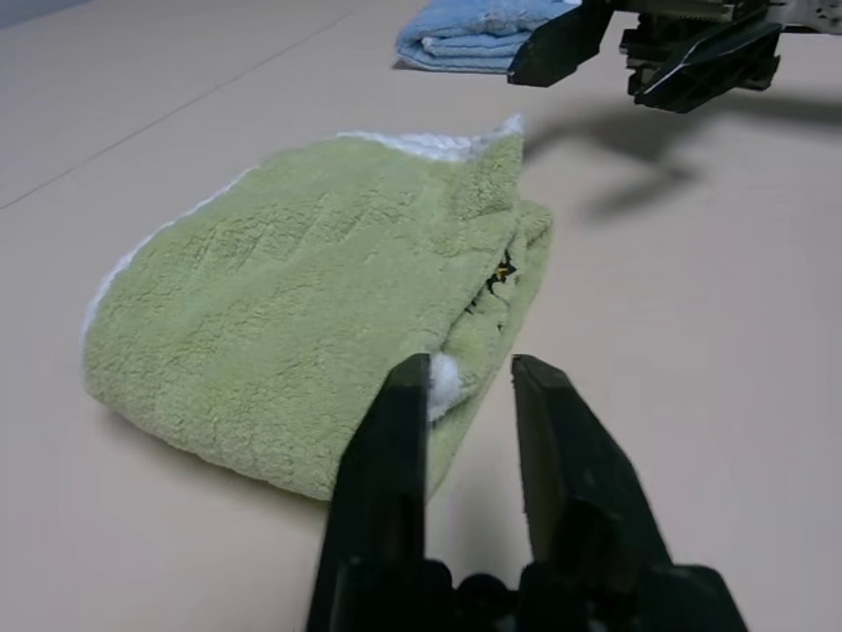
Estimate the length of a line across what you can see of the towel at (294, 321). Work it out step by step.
True size ≈ 18.1 cm
Edge pixels: (83, 342), (532, 299)
Size in pixels = sqrt((532 - 83)^2 + (342 - 299)^2) = 451 px
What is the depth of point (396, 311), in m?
0.182
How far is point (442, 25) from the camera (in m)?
0.458
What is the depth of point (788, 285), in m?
0.232
